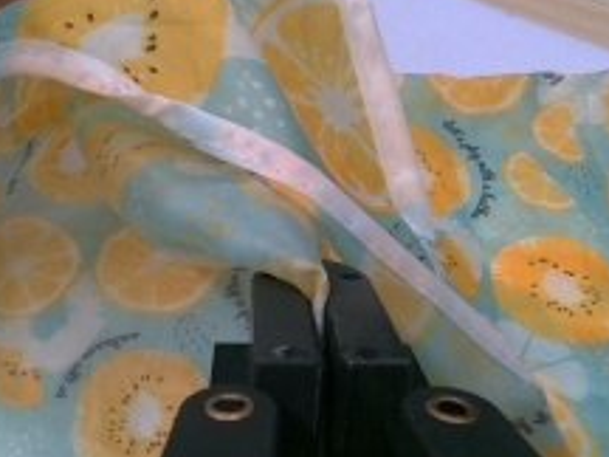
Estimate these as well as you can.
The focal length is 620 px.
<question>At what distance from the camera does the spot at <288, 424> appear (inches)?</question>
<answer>3.0 in</answer>
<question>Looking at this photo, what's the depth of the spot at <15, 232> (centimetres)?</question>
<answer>22.3 cm</answer>
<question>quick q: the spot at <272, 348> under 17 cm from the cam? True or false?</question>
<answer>true</answer>
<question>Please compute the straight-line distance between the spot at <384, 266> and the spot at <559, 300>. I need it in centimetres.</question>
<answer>12.9 cm</answer>
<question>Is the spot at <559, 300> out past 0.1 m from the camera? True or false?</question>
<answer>true</answer>
